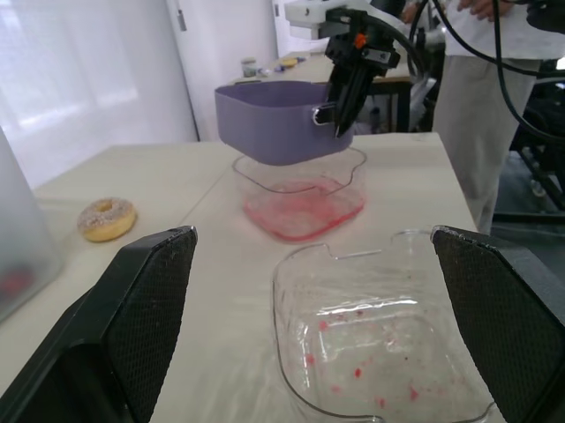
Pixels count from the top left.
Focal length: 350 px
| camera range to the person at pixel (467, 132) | 89.1 cm |
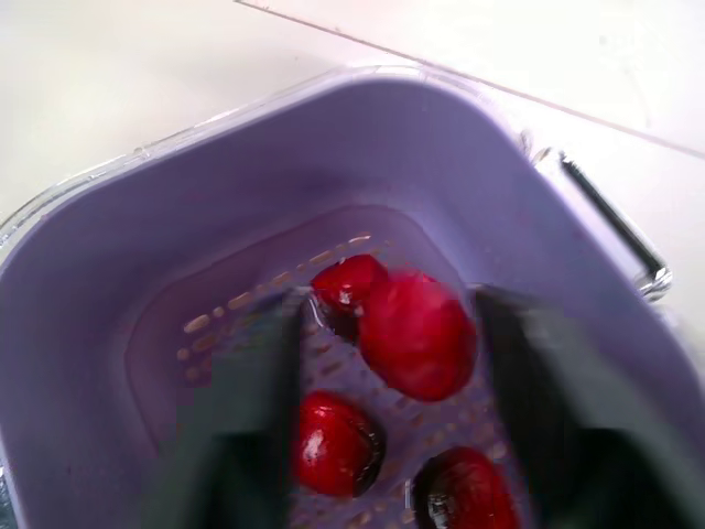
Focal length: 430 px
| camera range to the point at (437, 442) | 15.3 cm |
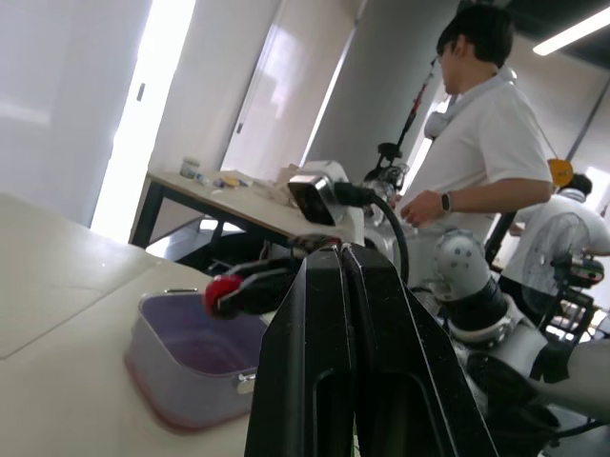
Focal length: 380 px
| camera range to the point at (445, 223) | 99.3 cm |
